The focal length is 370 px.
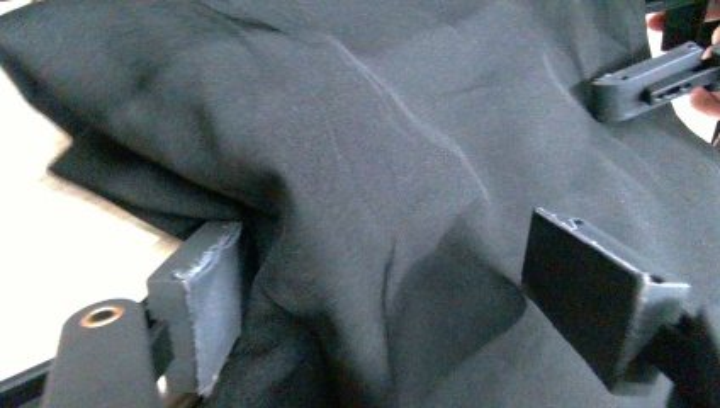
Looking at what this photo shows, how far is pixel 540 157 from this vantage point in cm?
14.6

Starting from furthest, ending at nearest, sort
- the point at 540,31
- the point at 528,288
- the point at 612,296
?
the point at 540,31 > the point at 528,288 > the point at 612,296

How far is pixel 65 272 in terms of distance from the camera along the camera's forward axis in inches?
3.54

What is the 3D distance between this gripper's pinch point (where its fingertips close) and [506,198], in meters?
0.045

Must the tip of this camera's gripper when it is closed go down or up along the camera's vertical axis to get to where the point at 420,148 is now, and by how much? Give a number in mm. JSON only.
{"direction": "up", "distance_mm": 23}

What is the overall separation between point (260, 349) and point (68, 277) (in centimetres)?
5.2

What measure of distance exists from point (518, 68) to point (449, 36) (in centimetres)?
4.4

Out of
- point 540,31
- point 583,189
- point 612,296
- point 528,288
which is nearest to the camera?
point 612,296

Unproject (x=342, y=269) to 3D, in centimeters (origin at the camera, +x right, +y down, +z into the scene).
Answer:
(-0.4, 1.4, 8.2)

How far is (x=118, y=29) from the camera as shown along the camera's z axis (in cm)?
7.9

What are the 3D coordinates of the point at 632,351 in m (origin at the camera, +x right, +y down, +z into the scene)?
(0.052, 0.028, 0.070)

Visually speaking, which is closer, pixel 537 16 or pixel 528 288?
pixel 528 288

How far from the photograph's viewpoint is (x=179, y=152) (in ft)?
0.253

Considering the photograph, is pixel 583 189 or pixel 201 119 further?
pixel 583 189

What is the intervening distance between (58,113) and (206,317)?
54 mm

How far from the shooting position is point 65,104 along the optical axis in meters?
0.077

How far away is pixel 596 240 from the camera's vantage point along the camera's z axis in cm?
7.9

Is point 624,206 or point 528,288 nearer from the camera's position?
point 528,288

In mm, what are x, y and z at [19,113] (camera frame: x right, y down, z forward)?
(-84, -23, 90)

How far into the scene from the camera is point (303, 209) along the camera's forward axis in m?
0.079

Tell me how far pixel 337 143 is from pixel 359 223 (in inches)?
0.78

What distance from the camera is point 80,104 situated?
7.6 centimetres

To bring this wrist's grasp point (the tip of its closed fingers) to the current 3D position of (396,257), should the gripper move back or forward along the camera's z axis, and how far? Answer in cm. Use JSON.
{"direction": "back", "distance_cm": 1.9}

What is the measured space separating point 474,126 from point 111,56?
11.3 cm

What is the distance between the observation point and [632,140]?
0.591 ft

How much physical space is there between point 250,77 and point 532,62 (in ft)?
0.446

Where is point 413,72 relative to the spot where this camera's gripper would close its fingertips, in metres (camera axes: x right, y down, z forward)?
(0.009, -0.053, 0.013)
